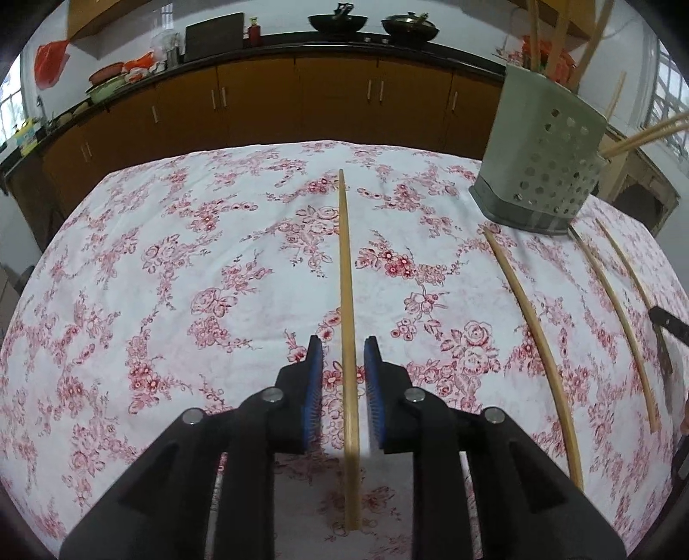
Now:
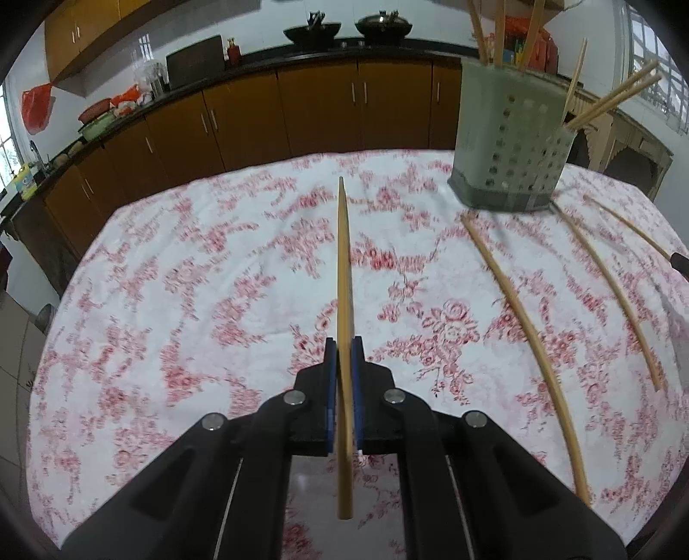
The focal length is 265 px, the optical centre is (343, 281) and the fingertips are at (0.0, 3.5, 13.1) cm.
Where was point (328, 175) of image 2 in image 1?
[341, 162]
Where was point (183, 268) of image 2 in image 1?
[166, 245]
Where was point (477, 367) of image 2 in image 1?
[496, 401]
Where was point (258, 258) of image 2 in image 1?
[253, 244]
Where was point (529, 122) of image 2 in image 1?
[567, 142]
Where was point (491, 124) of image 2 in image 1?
[529, 137]
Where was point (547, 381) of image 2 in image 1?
[561, 419]
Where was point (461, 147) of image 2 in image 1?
[490, 155]
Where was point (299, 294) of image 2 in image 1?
[298, 294]
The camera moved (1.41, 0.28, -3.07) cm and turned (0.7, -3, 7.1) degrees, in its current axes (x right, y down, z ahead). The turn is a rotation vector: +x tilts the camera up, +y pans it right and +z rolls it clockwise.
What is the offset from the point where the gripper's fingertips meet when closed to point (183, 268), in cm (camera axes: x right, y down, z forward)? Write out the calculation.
Match in image 1: (166, 245)
Lens distortion: too large to triangulate
Estimated depth ~ 21.1 cm
Right of the camera ~ -14.7 cm
Down from the camera ~ -1.2 cm
From the fingertips = (right, down, depth) - fingertips = (-14.7, -1.2, 21.1) - (0.0, 3.5, 13.1) = (-14.7, -4.7, 8.0) cm
Is that point where the fingertips would close? no
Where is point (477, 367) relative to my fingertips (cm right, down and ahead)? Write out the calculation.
Match in image 1: (496, 401)
Lens distortion: too large to triangulate
Estimated depth ~ 14.0 cm
Right of the camera ~ 8.1 cm
Down from the camera ~ 5.2 cm
From the fingertips = (right, down, depth) - fingertips = (8.1, 5.2, 14.0) - (0.0, 3.5, 13.1) = (8.1, 1.7, 0.9) cm
Is that point where the fingertips would close? no
